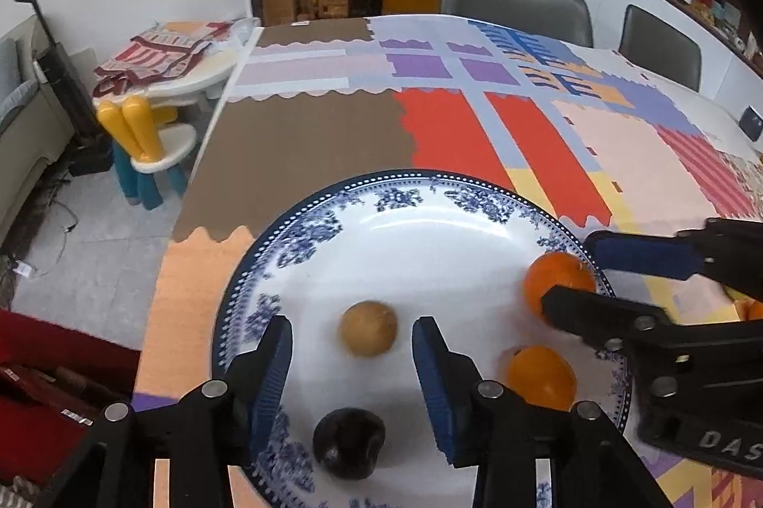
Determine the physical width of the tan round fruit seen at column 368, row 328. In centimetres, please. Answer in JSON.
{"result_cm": 2.6}

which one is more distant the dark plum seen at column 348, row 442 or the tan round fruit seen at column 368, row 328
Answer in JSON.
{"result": "tan round fruit"}

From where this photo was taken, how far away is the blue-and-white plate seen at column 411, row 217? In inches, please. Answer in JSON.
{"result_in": 7.9}

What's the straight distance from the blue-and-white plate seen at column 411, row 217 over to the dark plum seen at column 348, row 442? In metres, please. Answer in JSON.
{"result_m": 0.132}

